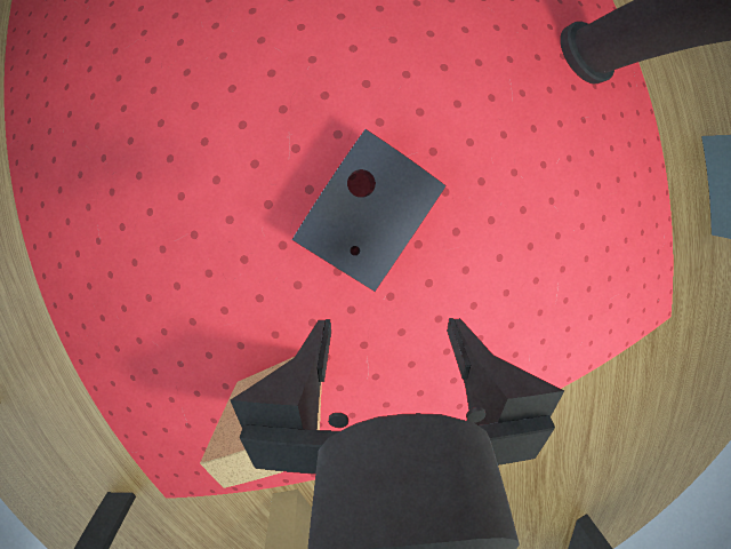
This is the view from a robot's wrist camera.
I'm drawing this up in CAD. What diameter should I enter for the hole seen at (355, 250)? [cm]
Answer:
Approximately 0.9 cm.
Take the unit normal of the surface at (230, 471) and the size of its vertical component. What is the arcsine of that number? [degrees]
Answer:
Approximately 90°.
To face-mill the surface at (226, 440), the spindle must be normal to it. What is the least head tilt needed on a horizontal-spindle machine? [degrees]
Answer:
Approximately 0°.
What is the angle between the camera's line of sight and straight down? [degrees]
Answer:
Approximately 14°.
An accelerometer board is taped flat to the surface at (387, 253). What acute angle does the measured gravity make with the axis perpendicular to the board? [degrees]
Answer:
Approximately 0°.
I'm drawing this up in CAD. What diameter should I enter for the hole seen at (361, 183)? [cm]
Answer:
Approximately 2.5 cm.
